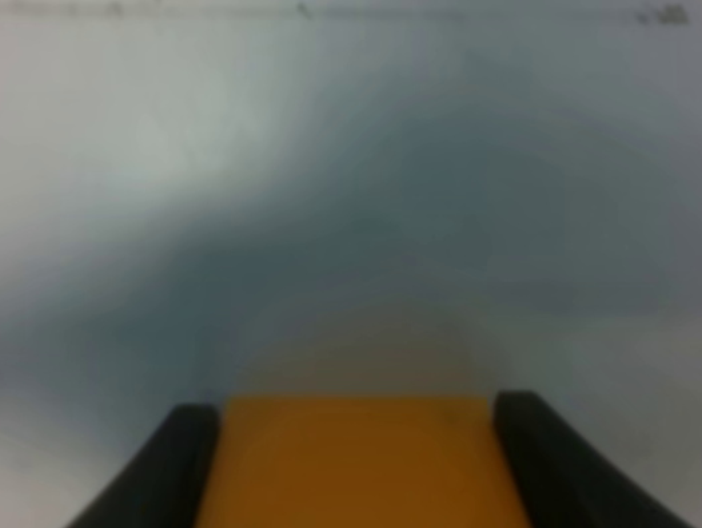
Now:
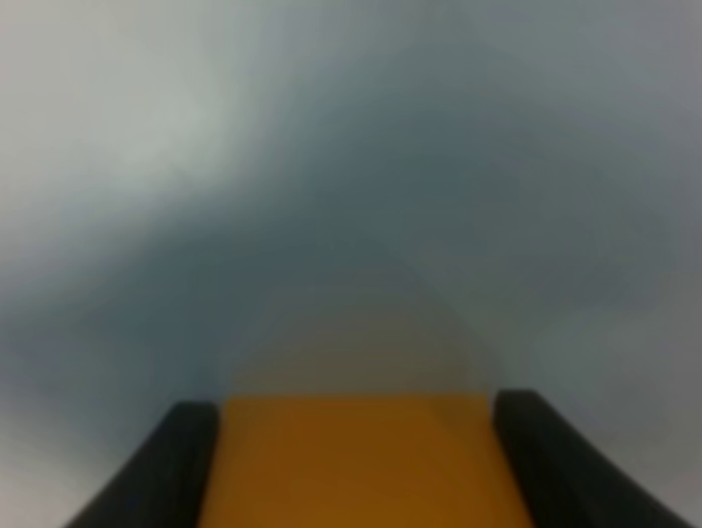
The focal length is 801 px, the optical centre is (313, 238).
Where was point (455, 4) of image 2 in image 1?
[419, 155]
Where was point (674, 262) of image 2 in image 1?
[616, 391]
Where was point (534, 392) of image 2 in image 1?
on the gripper
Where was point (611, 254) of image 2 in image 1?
[558, 381]
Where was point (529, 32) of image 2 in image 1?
[485, 182]
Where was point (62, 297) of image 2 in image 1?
[54, 392]
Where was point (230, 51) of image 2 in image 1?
[217, 184]
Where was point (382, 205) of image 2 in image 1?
[349, 325]
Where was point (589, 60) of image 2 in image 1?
[539, 209]
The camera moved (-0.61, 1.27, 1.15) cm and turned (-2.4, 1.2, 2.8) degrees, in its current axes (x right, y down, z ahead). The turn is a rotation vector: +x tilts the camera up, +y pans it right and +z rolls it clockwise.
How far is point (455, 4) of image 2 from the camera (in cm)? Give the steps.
In image 1: (419, 155)
Lens distortion: small
With the camera's turn undone = (419, 155) rotated by (2.4, -1.2, -2.8) degrees = (397, 116)
Parallax in y = 116 - 4 = 112 px
Pixels from centre = 116 - 238 = -122 px
Depth = (focal length · move down - pixels from centre · move ahead) / parallax = (801 · 1.27 - (-122) · 1.15) / 112 = (1017.27 - (-140.3)) / 112 = 1157.57 / 112 = 10.3 cm
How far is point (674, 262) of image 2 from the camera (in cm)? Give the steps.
In image 1: (616, 391)
Lens distortion: small
With the camera's turn undone = (616, 391) rotated by (2.4, -1.2, -2.8) degrees = (601, 341)
Parallax in y = 341 - 262 = 79 px
Pixels from centre = 341 - 238 = 103 px
Depth = (focal length · move down - pixels from centre · move ahead) / parallax = (801 · 1.27 - 103 · 1.15) / 79 = (1017.27 - 118.45) / 79 = 898.82 / 79 = 11.4 cm
